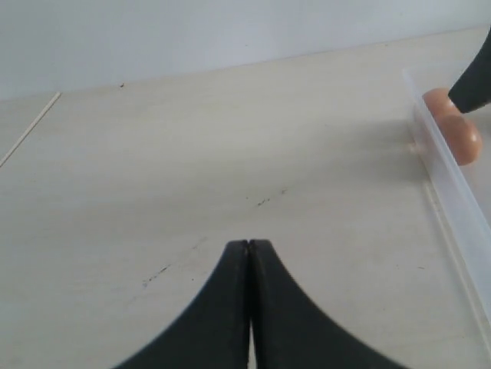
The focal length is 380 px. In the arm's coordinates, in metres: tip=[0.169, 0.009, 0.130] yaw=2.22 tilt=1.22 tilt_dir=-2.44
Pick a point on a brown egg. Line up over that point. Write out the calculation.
Brown egg: pixel (462, 137)
Going straight down, the gripper lands: below the picture
Gap right in the picture ≈ 0.185 m
Gap up in the picture ≈ 0.216 m
Picture right, in the arm's axes = (cos(yaw), sin(yaw)) = (cos(2.22), sin(2.22)) = (-0.605, 0.797)
Picture up, in the arm's axes = (-sin(yaw), cos(yaw)) = (-0.797, -0.605)
Move = gap right · picture right + gap up · picture up = 0.185 · (-0.605, 0.797) + 0.216 · (-0.797, -0.605) = (-0.284, 0.017) m
New position = tip + move = (0.169, 0.009) + (-0.284, 0.017) = (-0.115, 0.026) m
Distance to move = √((-0.284)² + 0.017²) = 0.285 m
Lined up before the move (within 0.02 m)? 0.285 ≥ 0.02, so no
